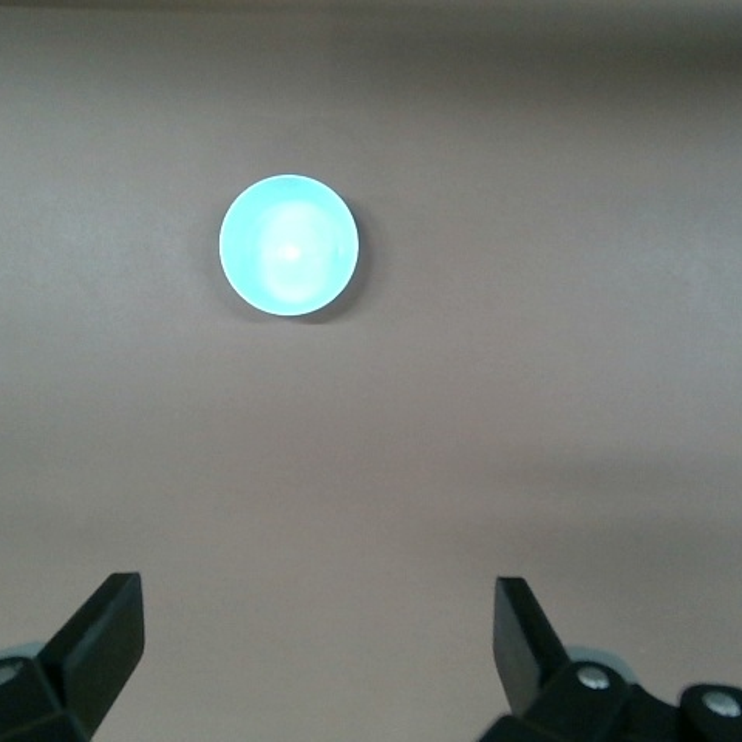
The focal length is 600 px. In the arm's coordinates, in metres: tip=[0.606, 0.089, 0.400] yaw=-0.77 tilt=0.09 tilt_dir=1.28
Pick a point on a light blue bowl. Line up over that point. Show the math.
Light blue bowl: pixel (289, 240)
Where the gripper would land: (366, 419)
Gap right in the picture ≈ -0.067 m
Gap up in the picture ≈ 0.169 m
Picture right, in the arm's axes = (cos(yaw), sin(yaw)) = (cos(-0.77), sin(-0.77)) = (0.718, -0.696)
Picture up, in the arm's axes = (-sin(yaw), cos(yaw)) = (0.696, 0.718)
Move = gap right · picture right + gap up · picture up = -0.067 · (0.718, -0.696) + 0.169 · (0.696, 0.718) = (0.070, 0.168) m
Goal = tip + move = (0.606, 0.089) + (0.070, 0.168) = (0.676, 0.257) m
Length of the move = √(0.070² + 0.168²) = 0.182 m
Lined up before moving (within 0.02 m)? 0.182 ≥ 0.02, so no
